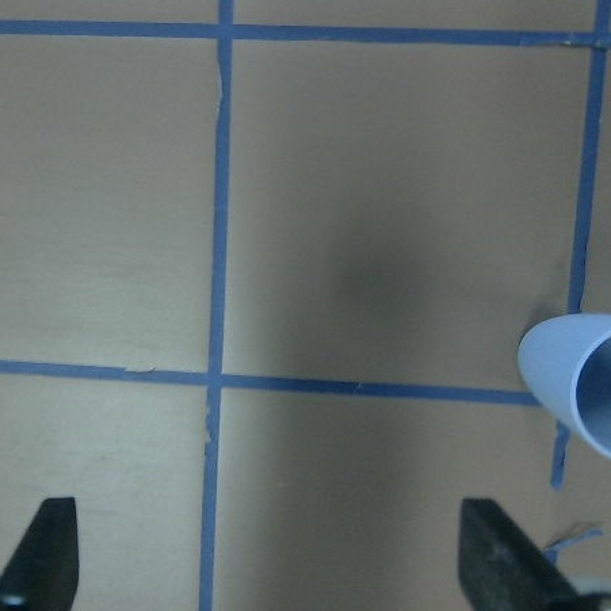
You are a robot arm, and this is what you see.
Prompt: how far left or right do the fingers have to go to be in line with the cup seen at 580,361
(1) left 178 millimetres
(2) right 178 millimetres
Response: 2

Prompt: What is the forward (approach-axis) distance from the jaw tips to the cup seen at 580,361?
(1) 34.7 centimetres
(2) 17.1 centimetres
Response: 2

